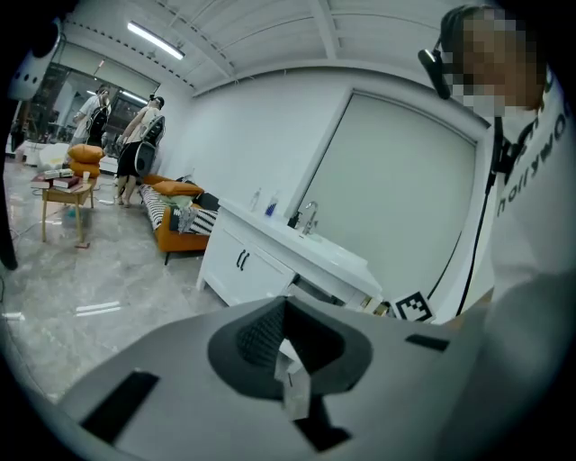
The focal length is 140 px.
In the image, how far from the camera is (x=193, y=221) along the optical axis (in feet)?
3.447

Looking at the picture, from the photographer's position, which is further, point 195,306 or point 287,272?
point 195,306

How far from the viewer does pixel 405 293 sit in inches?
36.61

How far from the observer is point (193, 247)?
118.6 cm

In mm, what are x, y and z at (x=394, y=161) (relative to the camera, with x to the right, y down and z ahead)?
(999, -637, 983)

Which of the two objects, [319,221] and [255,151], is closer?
[319,221]

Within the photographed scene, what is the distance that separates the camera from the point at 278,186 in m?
1.244

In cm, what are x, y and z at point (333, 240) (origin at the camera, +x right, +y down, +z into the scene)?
(42.6, 9.7, 119.9)

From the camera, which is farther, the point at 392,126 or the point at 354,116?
the point at 354,116

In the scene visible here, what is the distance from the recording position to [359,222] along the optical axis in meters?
1.114

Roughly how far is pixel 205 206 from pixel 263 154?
983 mm

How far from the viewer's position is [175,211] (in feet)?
2.962

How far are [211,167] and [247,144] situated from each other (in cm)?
66.6

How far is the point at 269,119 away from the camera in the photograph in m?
1.349

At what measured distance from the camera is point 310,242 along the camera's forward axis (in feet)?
3.002

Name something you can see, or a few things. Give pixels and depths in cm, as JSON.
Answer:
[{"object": "vanity", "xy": [261, 266], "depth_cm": 73.1}, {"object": "orange sofa", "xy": [184, 242], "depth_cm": 106.8}]

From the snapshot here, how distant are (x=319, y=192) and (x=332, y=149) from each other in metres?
0.485

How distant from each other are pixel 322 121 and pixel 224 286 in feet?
5.476
